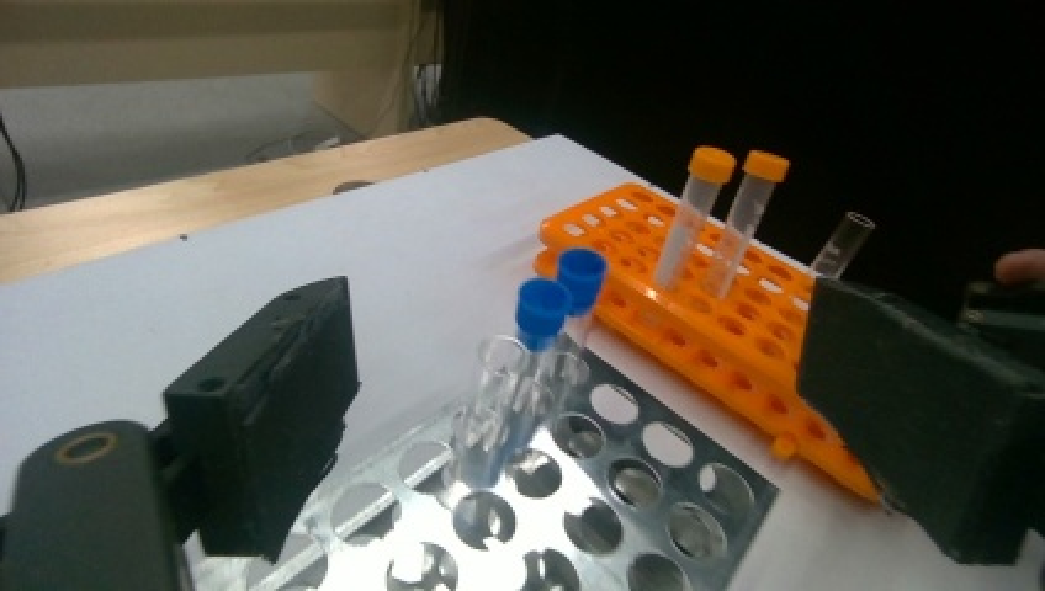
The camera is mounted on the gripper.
Operator: In pixel coordinates where y counts downward from the top row, which of the blue cap at 582,264 or the orange cap at 713,163 has the smaller y value?
Robot: The orange cap.
Operator: Does the right half of the photo contain less or more of the orange cap at 713,163 than the left half?
Robot: More.
Operator: In the OpenGL convention, where the camera looks down the negative z axis, which object has a z value nearer to zero, the orange cap at 713,163 or the blue cap at 582,264?
Robot: The blue cap.
